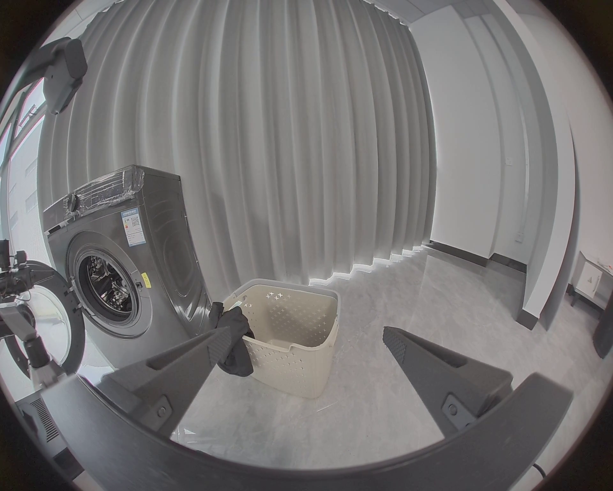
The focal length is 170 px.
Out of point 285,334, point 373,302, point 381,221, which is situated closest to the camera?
point 285,334

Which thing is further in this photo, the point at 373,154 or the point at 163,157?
the point at 373,154

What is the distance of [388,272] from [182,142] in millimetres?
1642

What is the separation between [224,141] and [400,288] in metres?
1.422

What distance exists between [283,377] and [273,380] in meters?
0.075

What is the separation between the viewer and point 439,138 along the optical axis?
4.129ft

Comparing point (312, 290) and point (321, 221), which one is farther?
point (321, 221)

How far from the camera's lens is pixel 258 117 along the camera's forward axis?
0.736m

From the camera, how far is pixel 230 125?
0.711 meters

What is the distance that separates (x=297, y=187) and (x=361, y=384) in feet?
3.286

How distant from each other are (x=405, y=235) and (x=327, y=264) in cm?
91.0

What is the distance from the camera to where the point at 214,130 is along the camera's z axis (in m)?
0.674

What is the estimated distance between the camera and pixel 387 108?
3.248ft

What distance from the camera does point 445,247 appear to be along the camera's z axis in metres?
1.522

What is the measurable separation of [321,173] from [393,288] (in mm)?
926

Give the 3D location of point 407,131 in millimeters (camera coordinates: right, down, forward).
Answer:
(850, -968, 1106)

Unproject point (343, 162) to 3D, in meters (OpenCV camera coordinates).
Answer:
(0.239, -0.546, 1.008)

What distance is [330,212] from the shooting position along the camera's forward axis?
1.073 metres

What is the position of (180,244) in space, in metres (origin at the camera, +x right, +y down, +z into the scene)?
(-0.557, -0.006, 0.619)

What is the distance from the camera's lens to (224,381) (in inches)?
20.62

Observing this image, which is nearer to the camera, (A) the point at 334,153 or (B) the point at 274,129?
(B) the point at 274,129

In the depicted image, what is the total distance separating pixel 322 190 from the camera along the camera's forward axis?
3.349ft

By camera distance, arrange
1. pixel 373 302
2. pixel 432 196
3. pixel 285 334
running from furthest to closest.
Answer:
pixel 432 196, pixel 373 302, pixel 285 334
